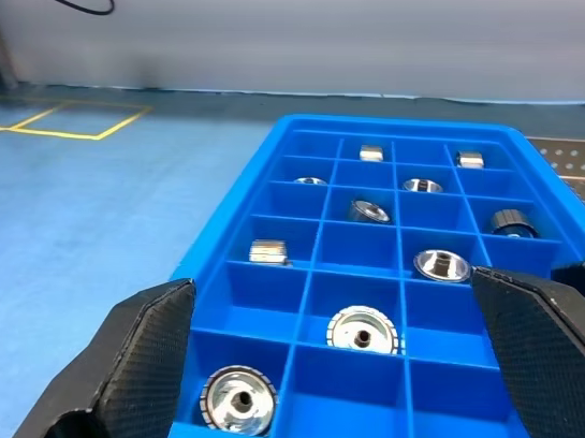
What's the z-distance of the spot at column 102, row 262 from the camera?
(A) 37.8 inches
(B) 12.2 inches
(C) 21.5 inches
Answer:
(B) 12.2 inches
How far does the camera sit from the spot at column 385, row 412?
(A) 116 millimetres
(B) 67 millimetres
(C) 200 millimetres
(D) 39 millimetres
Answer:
(C) 200 millimetres
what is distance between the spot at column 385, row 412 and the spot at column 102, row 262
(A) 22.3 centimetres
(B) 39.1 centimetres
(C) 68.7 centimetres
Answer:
(A) 22.3 centimetres
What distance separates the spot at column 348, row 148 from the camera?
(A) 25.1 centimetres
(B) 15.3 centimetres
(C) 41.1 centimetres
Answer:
(C) 41.1 centimetres
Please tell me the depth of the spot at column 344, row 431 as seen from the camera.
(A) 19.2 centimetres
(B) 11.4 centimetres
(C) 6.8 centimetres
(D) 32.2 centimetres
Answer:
(A) 19.2 centimetres
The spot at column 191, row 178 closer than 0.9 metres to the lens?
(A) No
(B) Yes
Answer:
(B) Yes
